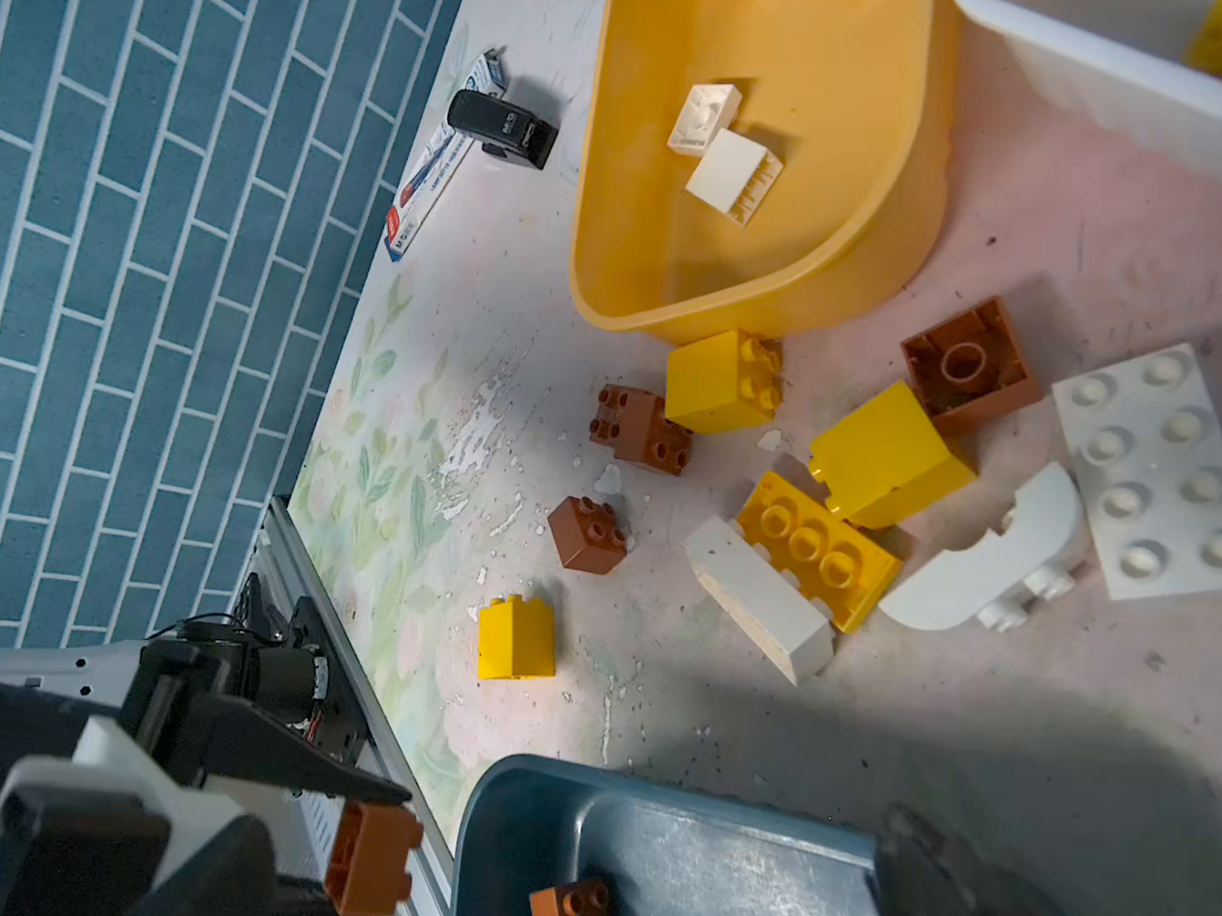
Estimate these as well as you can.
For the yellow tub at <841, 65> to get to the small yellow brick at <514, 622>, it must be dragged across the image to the left.
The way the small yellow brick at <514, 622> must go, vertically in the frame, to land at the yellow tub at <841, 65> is up.
